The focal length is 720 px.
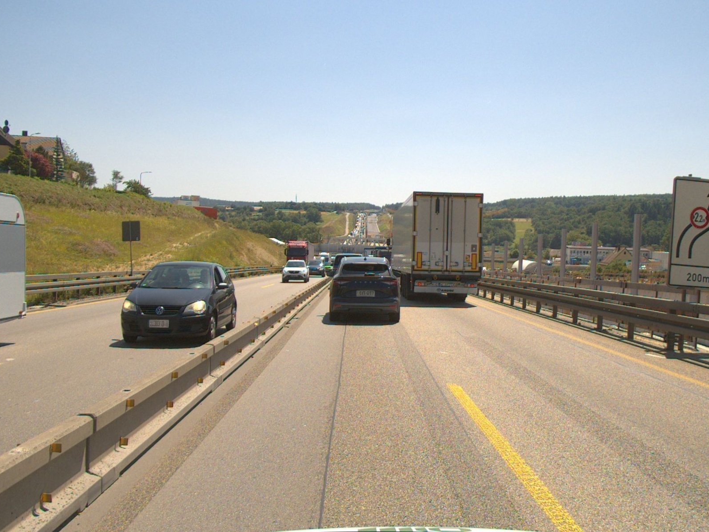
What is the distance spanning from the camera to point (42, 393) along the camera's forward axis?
8.23 meters

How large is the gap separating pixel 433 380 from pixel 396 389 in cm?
78

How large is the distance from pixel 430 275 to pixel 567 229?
14595 mm

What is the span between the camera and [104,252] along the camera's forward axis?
5908 cm

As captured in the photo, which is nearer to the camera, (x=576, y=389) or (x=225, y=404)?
(x=225, y=404)

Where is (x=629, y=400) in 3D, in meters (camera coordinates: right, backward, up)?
(3.16, -8.15, -1.47)

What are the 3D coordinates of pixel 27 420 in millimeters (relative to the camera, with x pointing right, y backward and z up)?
(-3092, -6882, -1391)

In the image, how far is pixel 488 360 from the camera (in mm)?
11432

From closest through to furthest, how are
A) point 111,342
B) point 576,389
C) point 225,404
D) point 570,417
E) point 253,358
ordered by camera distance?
point 570,417 → point 225,404 → point 576,389 → point 253,358 → point 111,342

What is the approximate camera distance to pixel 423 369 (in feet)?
33.7

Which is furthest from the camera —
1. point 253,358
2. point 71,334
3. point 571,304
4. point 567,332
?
point 571,304

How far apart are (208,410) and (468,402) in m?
2.81

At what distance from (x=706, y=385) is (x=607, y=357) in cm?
267

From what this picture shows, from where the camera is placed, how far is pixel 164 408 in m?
6.46

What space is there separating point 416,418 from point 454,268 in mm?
19178

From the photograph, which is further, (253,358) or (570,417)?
(253,358)

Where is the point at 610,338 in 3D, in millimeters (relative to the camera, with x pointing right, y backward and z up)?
(5343, -14770, -1452)

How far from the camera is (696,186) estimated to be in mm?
13408

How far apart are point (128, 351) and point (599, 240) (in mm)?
25749

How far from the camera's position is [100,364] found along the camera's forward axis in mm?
10510

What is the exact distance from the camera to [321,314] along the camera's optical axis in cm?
2059

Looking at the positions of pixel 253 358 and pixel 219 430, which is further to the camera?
pixel 253 358

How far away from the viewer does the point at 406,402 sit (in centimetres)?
790
